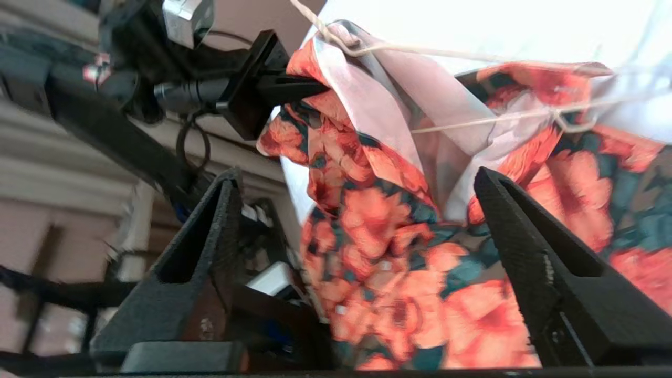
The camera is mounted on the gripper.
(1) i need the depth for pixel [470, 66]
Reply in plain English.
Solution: The camera sees pixel [470, 66] at a depth of 40.6 cm.
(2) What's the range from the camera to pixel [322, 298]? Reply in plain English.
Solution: The range from the camera to pixel [322, 298] is 54.4 cm.
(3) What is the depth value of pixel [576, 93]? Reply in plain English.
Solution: Looking through the camera, pixel [576, 93] is about 29.3 cm away.
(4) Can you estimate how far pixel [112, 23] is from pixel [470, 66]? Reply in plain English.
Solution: Pixel [112, 23] lies at a distance from pixel [470, 66] of about 37.8 cm.
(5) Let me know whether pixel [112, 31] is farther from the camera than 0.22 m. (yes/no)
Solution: yes
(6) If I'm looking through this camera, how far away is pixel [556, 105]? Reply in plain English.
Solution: Pixel [556, 105] sits 30.0 cm from the camera.
